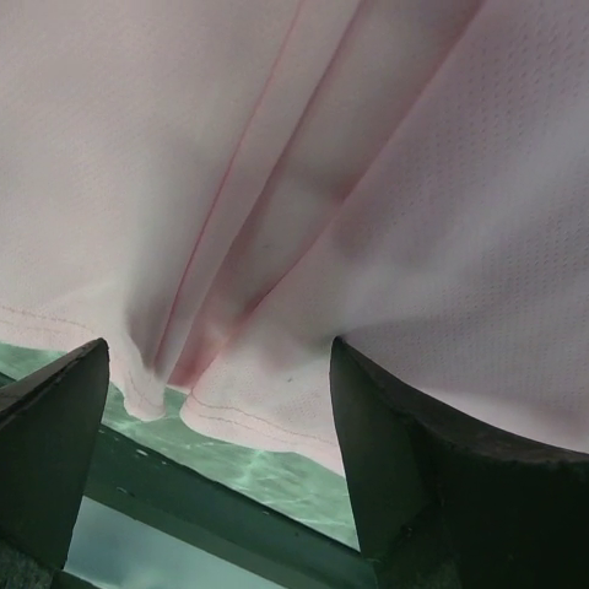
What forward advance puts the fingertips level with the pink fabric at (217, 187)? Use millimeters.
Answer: 14 mm
